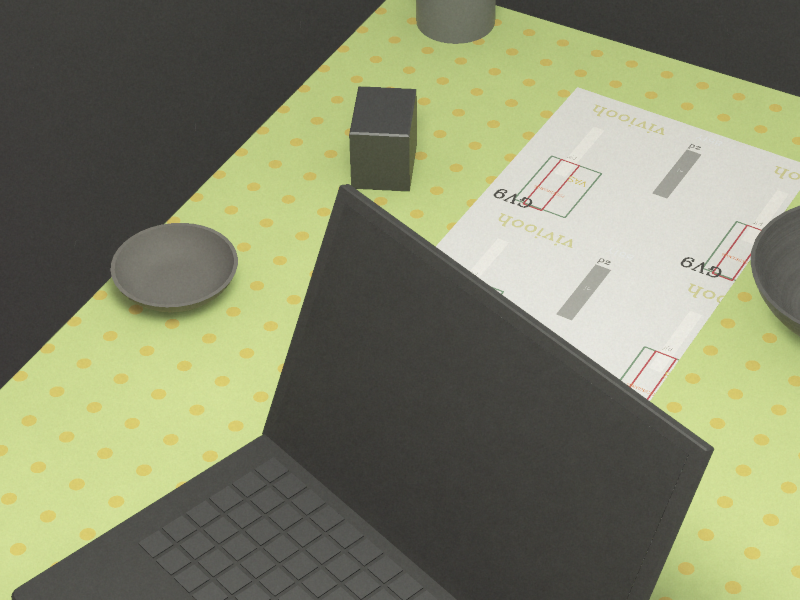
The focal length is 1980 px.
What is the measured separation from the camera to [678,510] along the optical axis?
1103mm

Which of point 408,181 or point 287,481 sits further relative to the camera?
point 408,181

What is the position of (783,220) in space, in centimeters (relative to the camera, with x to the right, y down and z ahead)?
(27.9, -5.8, 144.5)

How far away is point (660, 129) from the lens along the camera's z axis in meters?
1.60

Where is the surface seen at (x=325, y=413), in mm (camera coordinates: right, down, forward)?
(-49, 74, 1292)

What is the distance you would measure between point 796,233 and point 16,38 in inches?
84.10

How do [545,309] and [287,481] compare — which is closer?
[287,481]

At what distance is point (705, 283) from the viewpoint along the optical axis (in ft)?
4.79

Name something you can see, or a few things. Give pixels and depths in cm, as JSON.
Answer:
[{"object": "block", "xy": [383, 138], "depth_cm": 150.8}]

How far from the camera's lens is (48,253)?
292.9cm

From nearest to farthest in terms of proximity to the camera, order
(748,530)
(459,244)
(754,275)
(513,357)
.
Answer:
1. (513,357)
2. (748,530)
3. (754,275)
4. (459,244)

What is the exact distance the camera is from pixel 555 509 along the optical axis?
45.87 inches

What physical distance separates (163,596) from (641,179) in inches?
21.16

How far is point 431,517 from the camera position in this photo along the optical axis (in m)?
1.24

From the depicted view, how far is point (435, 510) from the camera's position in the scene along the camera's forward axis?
4.047 ft

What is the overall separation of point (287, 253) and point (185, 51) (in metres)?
1.87

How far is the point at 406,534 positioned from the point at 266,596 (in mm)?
96

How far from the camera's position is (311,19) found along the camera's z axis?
132.44 inches
